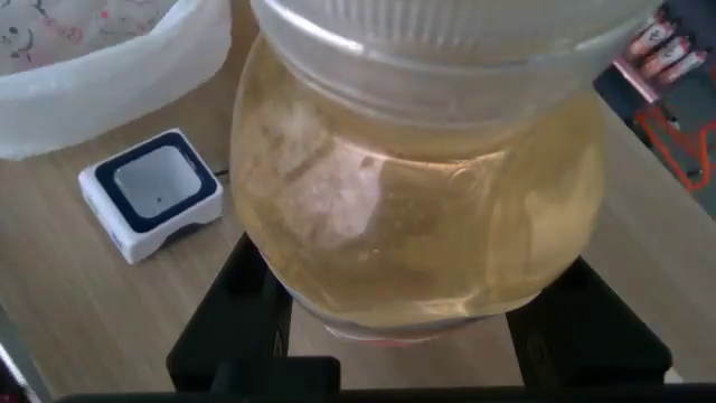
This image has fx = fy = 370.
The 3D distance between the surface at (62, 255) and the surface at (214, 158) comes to 18.3 cm.
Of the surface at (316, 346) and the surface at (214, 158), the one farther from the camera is the surface at (214, 158).
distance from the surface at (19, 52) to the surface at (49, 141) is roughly 10.9 cm
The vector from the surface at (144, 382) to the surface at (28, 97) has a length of 26.0 cm.
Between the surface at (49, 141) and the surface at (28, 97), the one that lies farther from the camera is the surface at (49, 141).
